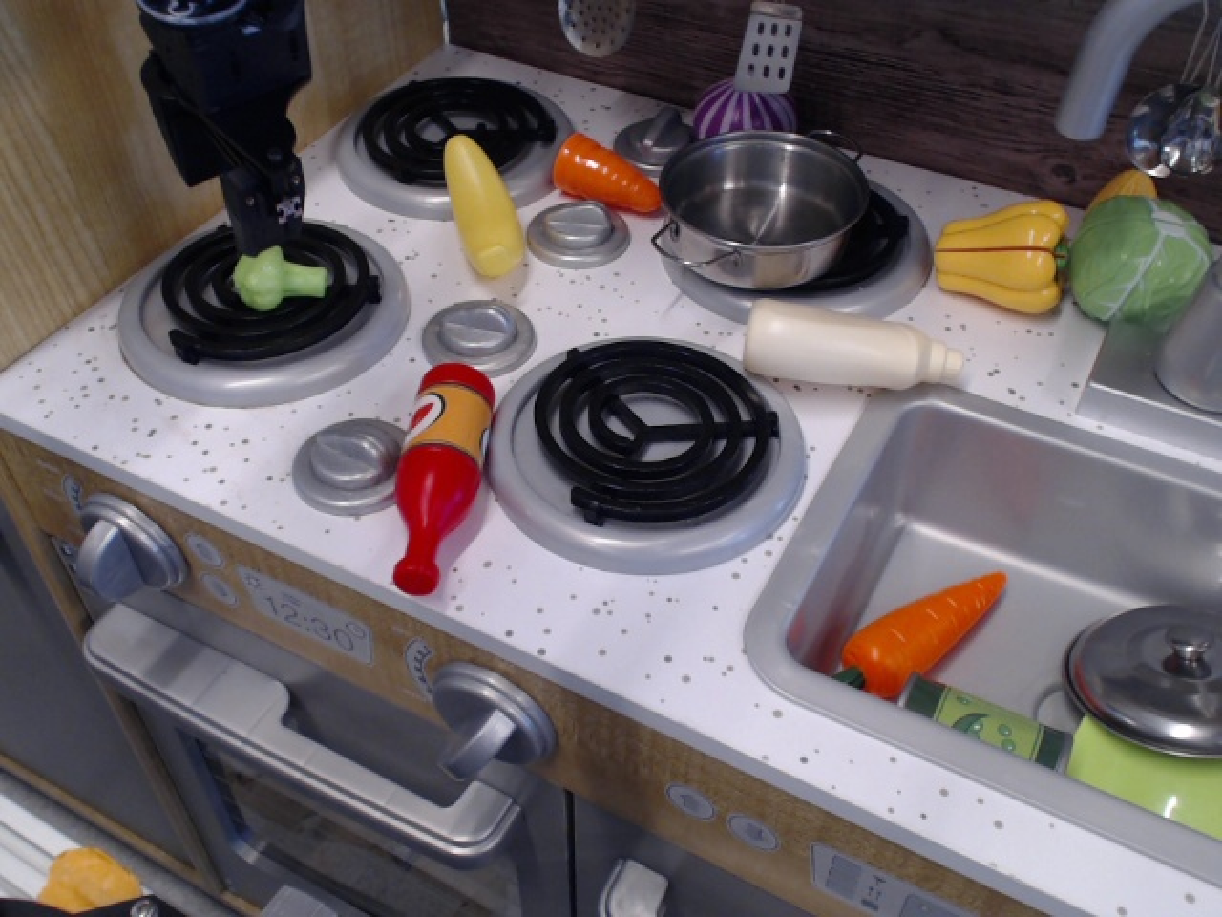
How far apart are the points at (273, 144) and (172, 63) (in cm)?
5.0
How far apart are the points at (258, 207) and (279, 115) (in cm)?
3.6
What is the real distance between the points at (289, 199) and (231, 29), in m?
0.063
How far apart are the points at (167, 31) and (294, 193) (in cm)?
7.1
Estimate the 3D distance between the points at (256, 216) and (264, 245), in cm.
2.9
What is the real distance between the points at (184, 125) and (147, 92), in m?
0.019
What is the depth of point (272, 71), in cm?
44.0
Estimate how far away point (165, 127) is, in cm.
47.7
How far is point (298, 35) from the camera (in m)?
0.435
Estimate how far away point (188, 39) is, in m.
0.407
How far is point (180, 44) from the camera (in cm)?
41.5
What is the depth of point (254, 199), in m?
0.446
